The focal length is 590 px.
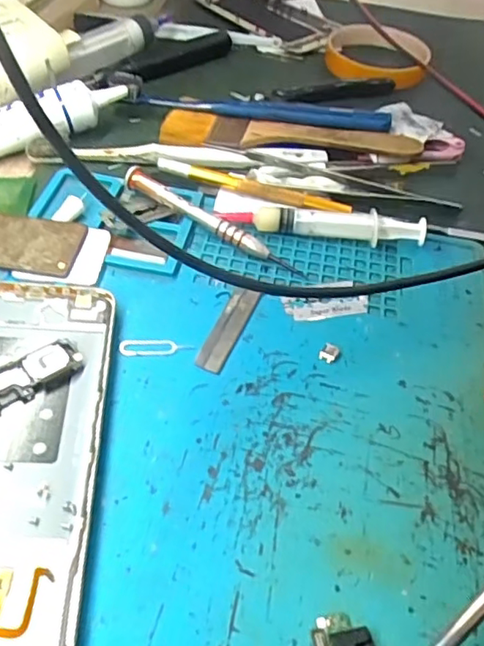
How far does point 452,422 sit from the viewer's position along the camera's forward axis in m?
0.25

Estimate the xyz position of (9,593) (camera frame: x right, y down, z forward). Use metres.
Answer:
(-0.076, 0.088, 0.192)

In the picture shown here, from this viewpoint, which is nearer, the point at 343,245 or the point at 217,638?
the point at 217,638

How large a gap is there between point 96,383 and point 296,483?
91 mm

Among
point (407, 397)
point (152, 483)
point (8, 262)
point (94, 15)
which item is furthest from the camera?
point (94, 15)

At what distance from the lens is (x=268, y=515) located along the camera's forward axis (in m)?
0.22

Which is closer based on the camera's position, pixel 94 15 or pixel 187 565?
pixel 187 565

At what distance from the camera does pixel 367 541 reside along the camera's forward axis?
216 millimetres

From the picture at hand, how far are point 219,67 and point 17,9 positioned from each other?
0.519ft

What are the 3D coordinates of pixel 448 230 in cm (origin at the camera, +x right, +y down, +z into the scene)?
(11.7, -5.3, 33.4)

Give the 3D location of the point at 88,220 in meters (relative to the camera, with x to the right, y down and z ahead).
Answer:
(-0.086, -0.057, 0.321)

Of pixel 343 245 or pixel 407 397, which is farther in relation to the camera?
pixel 343 245

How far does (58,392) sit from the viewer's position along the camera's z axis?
9.54 inches

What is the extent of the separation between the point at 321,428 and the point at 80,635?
0.12m

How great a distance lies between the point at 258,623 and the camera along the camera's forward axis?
0.20 metres

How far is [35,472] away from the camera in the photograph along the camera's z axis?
0.720 ft

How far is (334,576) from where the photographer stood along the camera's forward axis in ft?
0.68

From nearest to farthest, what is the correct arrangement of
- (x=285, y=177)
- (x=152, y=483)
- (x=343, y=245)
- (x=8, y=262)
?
(x=152, y=483) → (x=8, y=262) → (x=343, y=245) → (x=285, y=177)

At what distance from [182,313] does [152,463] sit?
7.9 cm

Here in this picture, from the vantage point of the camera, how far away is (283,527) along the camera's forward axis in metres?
0.22

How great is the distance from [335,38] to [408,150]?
17.0 cm

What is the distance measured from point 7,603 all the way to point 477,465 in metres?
0.18

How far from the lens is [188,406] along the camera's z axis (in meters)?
0.25
